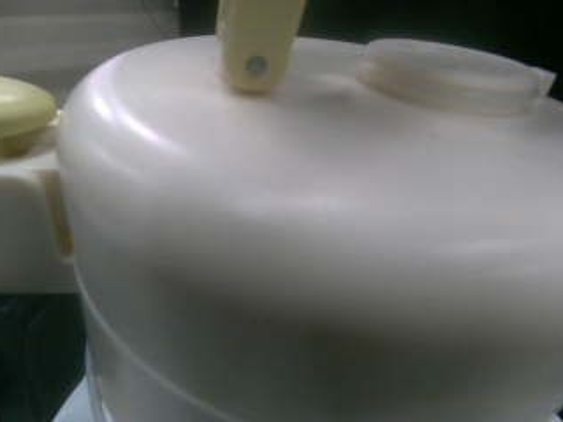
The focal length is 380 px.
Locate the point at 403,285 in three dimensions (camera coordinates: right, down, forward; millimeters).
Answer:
(12, 8, 40)

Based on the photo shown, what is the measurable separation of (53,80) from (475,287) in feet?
4.770

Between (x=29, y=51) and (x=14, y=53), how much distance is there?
0.040 metres

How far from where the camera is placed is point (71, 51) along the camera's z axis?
118.7cm

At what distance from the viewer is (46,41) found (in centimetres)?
112.9

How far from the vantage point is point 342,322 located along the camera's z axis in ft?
0.132

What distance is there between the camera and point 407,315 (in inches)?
1.59

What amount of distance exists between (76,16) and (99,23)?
0.233 ft

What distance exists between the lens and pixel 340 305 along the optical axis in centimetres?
4.0

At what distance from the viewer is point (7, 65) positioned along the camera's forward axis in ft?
3.573

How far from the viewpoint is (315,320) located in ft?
0.133

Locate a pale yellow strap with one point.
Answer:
[259,39]

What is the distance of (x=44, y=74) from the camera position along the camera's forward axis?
1168 millimetres

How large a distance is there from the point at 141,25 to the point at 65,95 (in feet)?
1.176

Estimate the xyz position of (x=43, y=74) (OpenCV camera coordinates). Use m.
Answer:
(-0.768, -0.440, 1.165)
